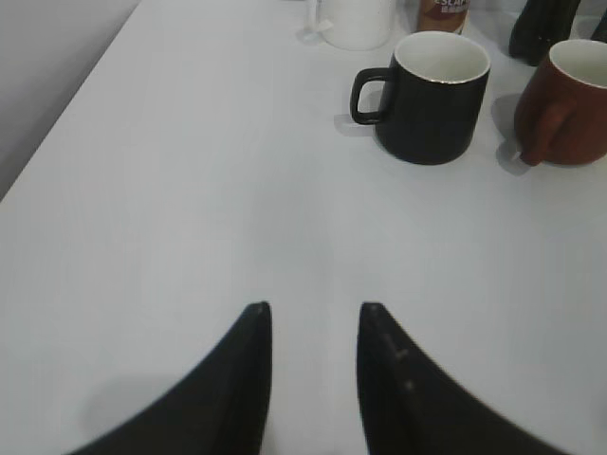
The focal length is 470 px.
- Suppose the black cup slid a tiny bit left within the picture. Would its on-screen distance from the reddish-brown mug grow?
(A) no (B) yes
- (B) yes
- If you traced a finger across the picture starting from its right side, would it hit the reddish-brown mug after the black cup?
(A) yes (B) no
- (B) no
